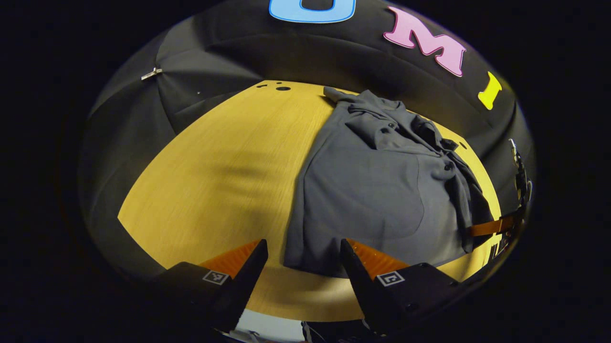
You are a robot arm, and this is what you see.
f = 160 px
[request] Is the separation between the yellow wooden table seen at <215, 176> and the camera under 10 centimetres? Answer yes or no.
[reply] No
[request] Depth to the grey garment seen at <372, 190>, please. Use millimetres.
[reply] 202 millimetres
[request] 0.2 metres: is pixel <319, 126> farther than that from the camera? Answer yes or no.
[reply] Yes
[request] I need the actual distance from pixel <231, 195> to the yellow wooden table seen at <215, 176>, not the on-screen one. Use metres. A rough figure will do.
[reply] 0.05 metres
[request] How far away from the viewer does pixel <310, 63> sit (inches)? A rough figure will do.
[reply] 17 inches
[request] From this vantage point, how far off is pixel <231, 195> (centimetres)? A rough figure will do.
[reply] 18 centimetres
